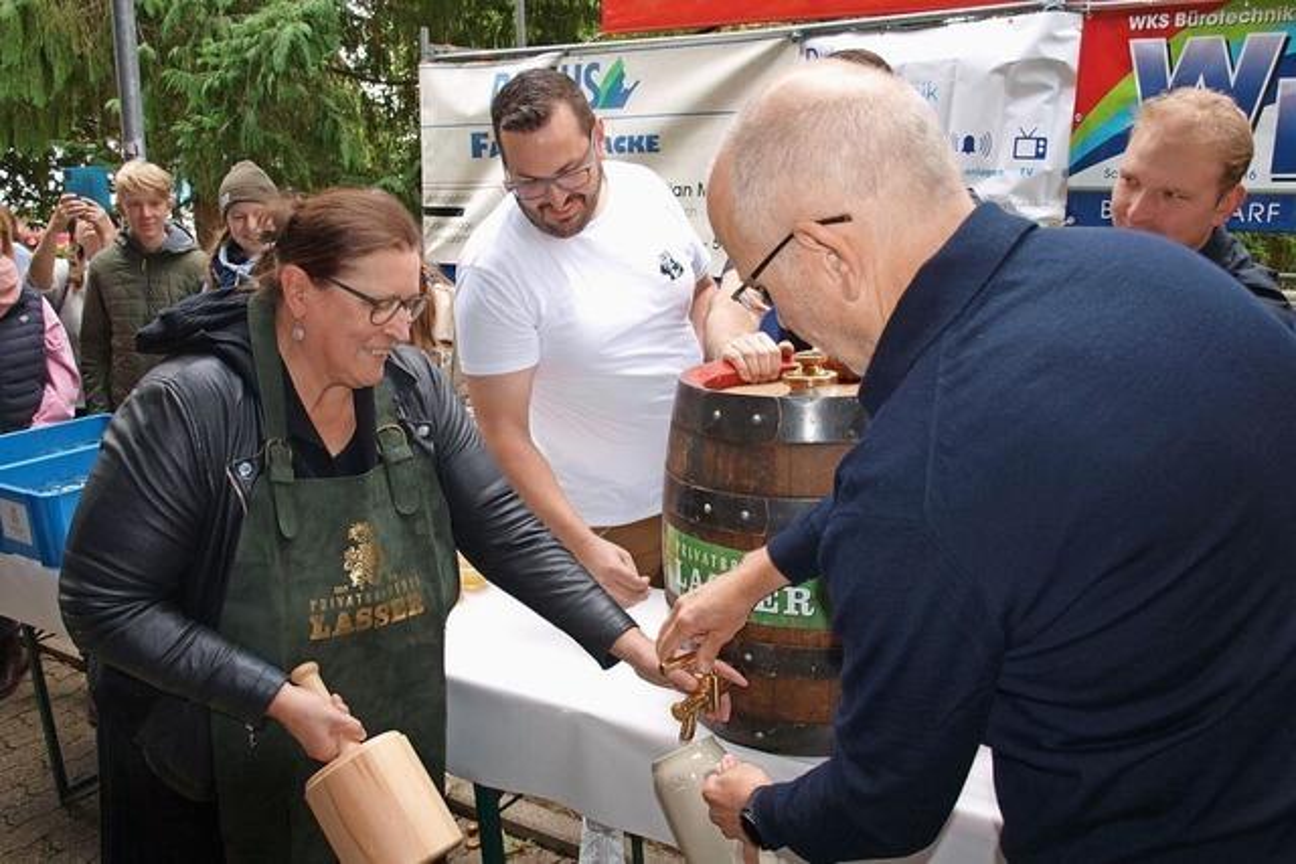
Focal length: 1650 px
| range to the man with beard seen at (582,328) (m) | 2.45 |
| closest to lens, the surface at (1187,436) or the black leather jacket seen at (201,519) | surface at (1187,436) |
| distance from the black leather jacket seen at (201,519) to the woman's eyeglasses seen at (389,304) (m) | 0.34 |
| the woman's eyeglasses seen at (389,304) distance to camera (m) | 1.98 |
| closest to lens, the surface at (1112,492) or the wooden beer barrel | surface at (1112,492) |
